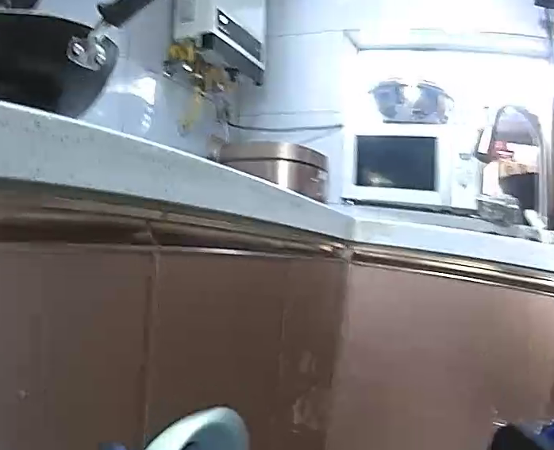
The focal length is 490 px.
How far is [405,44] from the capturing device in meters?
1.50

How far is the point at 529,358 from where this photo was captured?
2.578 ft

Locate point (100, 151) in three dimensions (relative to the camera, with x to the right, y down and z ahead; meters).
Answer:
(-0.115, -0.052, 0.311)

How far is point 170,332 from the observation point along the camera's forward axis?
1.345ft

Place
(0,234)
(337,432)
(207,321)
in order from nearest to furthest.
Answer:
(0,234) → (207,321) → (337,432)

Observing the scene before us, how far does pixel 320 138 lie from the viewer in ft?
5.13

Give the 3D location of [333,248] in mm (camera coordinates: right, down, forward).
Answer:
(100, 39, 856)

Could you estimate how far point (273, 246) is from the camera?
60.6cm

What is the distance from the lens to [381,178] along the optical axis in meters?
1.47

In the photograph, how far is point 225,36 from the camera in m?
1.32

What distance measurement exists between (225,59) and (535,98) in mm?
945

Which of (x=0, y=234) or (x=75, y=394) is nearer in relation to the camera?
(x=0, y=234)

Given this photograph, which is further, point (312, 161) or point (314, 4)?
point (314, 4)

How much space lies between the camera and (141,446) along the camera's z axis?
0.38 m

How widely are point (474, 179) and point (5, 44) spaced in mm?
1214

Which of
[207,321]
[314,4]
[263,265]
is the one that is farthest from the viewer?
[314,4]

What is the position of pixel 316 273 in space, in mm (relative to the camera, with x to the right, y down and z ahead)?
(63, 75, 773)

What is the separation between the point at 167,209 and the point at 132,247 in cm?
4.9

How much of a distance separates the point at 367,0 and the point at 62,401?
5.337 ft

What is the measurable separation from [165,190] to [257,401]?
0.34 m

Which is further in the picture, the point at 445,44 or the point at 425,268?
the point at 445,44

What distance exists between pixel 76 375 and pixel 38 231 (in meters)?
0.11

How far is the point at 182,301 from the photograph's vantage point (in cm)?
42.3
